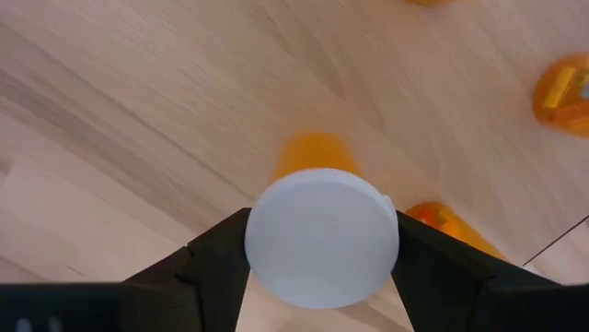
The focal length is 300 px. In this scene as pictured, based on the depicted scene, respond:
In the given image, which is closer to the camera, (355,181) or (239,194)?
(355,181)

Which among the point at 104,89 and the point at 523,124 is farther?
the point at 104,89

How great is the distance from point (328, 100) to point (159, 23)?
0.087 meters

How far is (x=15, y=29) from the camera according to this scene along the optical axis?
16.7 cm

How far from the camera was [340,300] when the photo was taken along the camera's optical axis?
0.088 meters

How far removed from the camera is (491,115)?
15.6cm

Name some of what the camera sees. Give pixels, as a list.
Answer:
- shelf board [138, 110]

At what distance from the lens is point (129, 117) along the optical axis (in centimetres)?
19.8

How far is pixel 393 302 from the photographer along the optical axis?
10.22 inches

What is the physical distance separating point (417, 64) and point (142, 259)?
238 millimetres

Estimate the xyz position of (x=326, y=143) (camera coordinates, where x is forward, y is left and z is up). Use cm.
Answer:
(16.0, -1.8, 1.3)

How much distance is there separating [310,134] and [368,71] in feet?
0.138

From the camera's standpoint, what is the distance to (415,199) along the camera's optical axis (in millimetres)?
173

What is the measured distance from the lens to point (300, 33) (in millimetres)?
141

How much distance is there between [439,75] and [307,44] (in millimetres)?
67

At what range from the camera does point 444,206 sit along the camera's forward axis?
6.80 inches

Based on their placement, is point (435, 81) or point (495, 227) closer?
point (435, 81)

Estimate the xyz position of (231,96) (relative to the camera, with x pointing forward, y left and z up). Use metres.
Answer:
(0.151, 0.030, 0.036)
